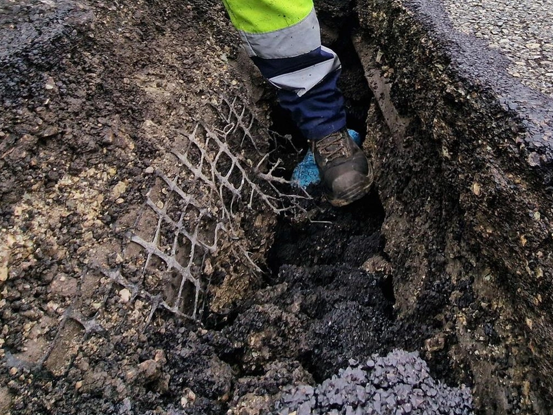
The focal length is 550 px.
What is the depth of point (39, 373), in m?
0.99
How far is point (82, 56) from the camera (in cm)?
121.5
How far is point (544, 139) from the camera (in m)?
0.95
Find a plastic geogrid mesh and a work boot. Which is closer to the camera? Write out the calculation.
Plastic geogrid mesh: pixel (203, 211), depth ≈ 127.4 cm
Work boot: pixel (342, 168), depth ≈ 146.6 cm
Comparison: 127.4 < 146.6
Closer to the camera: plastic geogrid mesh
